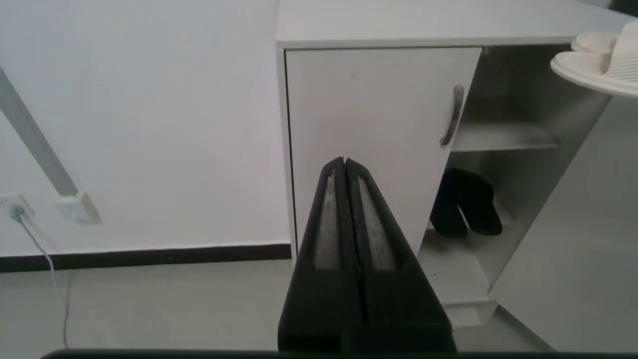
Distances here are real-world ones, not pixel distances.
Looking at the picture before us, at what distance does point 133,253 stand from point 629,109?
3.840 ft

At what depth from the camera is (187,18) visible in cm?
59.5

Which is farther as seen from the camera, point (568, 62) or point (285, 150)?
point (285, 150)

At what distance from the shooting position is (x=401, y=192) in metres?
0.54

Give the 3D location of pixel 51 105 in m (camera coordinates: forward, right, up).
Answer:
(0.680, -0.556, 0.166)

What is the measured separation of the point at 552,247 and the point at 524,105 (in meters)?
0.29

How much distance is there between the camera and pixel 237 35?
0.62 meters

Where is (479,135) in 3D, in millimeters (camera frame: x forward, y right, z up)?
(587, 296, 89)

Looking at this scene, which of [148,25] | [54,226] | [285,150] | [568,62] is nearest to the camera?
[568,62]

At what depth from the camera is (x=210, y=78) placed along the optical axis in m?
0.67

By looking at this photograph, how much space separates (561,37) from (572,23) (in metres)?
0.07

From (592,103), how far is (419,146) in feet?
0.97

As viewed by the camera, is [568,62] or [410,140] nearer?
[568,62]

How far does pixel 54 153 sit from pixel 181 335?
55.7cm

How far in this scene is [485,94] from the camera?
2.389 ft

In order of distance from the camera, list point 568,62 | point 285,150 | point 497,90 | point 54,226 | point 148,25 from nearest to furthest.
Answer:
1. point 568,62
2. point 285,150
3. point 148,25
4. point 497,90
5. point 54,226

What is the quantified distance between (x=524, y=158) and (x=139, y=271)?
3.584ft

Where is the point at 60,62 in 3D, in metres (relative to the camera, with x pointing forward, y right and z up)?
(0.628, -0.496, 0.237)

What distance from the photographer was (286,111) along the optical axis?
0.41 metres

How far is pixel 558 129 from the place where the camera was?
22.78 inches

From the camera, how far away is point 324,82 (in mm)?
399

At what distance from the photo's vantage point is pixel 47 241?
0.94m

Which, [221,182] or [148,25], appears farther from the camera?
[221,182]
